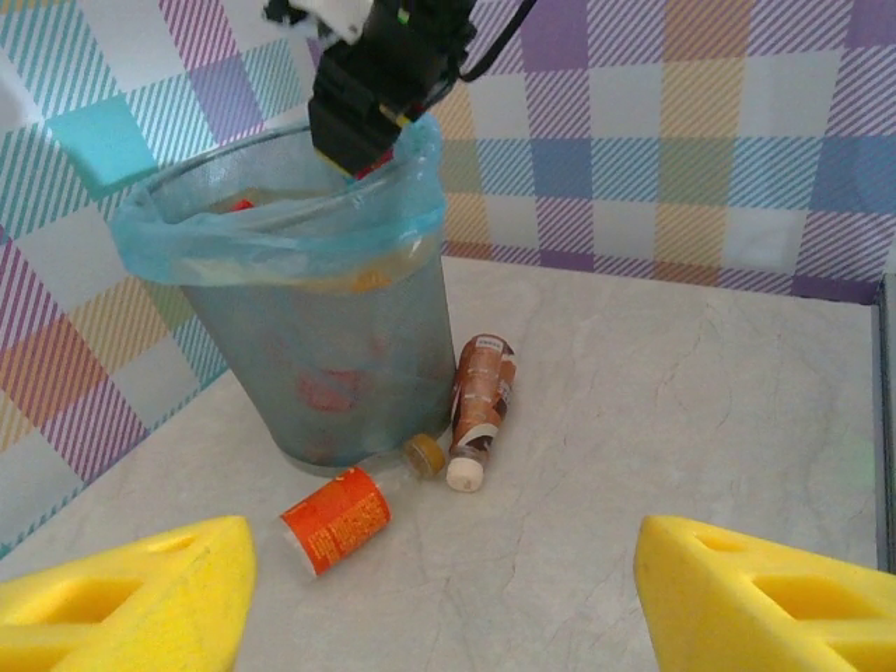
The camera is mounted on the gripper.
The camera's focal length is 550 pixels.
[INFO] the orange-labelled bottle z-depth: 43.7 cm.
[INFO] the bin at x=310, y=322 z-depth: 41.1 cm.
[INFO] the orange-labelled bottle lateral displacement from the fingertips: 8.1 cm to the left.
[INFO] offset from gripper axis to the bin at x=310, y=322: 9.7 cm to the left and 9.8 cm down.
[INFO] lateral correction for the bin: 9.7 cm to the left.
